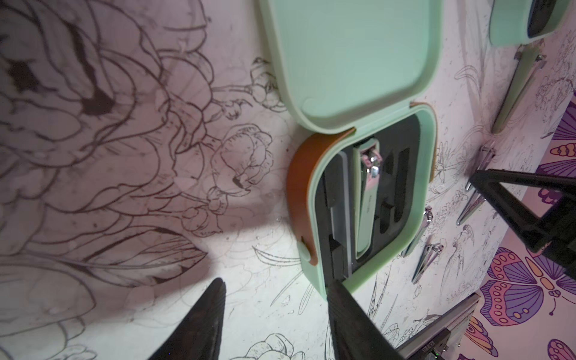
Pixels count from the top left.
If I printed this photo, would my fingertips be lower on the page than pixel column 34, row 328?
No
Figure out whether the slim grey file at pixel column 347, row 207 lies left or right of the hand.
Right
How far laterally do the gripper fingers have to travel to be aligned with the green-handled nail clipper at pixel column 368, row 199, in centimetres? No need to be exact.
Right by 5 centimetres
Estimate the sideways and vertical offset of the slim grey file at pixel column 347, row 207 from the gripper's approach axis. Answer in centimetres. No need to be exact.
Right by 4 centimetres / up by 2 centimetres
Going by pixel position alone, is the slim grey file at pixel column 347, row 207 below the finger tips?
No
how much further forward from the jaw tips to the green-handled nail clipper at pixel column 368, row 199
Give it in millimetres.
40 millimetres
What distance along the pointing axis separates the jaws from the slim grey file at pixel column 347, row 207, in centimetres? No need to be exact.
3 centimetres
